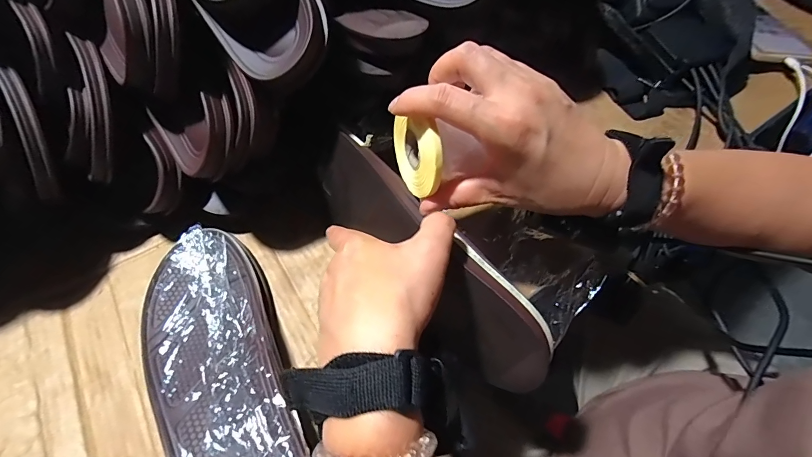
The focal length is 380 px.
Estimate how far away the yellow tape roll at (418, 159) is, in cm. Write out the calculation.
Endpoints: (416, 118), (421, 198)
Actual size ≈ 5.7 cm
Size in pixels = √((421 − 416)² + (198 − 118)²) = 80 px
Depth = focal length × actual size / size in pixels = 380 × 5.7 / 80 = 27.1 cm
